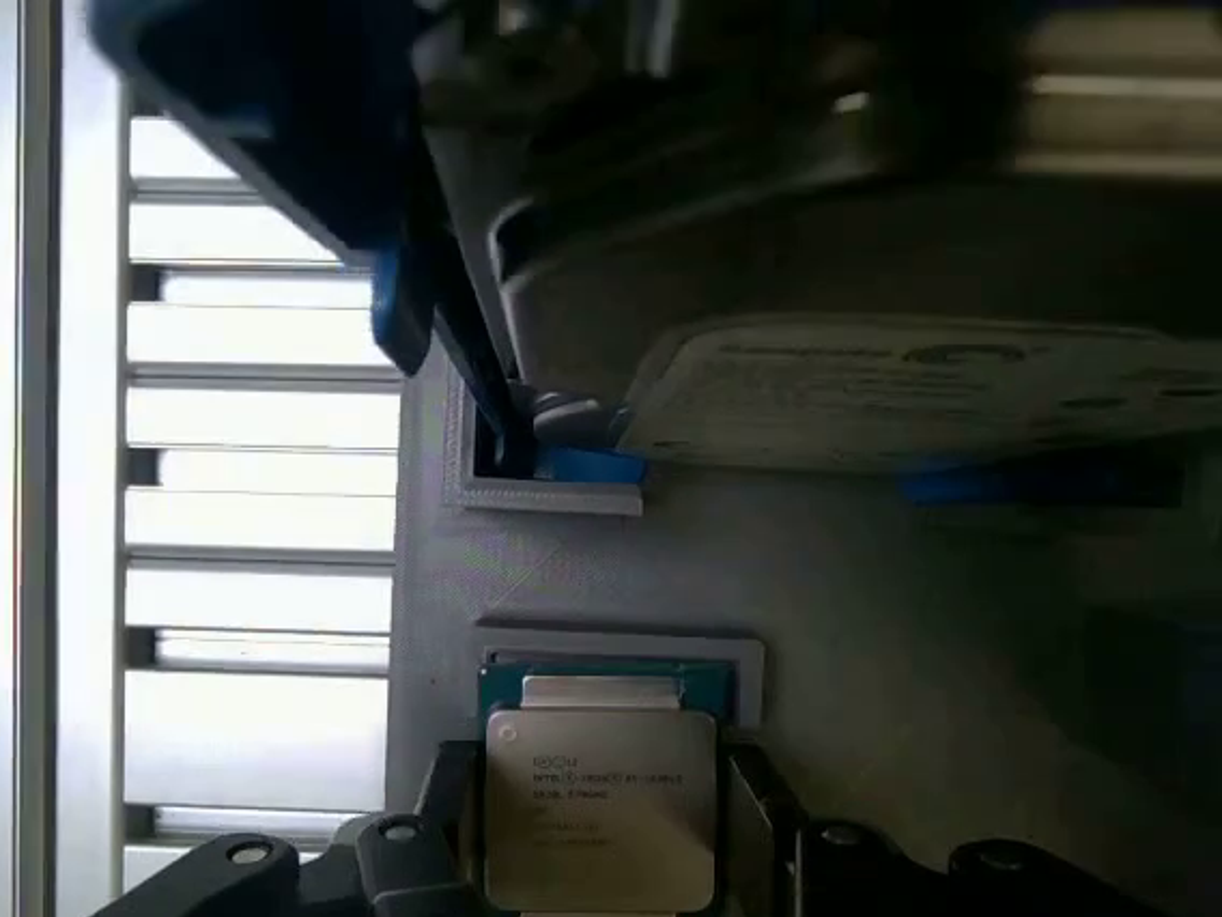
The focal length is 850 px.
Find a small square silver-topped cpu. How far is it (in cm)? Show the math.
Location: (603, 797)
Edges: (598, 913), (604, 709)
Apparent span = sqrt((604 - 598)^2 + (913 - 709)^2) = 204 px
True span ≈ 3.5 cm
Distance from the camera = focal length * true span / apparent span = 850 * 3.5 / 204 = 14.6 cm
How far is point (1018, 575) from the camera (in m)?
0.173
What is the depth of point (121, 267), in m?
0.184
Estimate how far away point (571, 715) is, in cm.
15.1
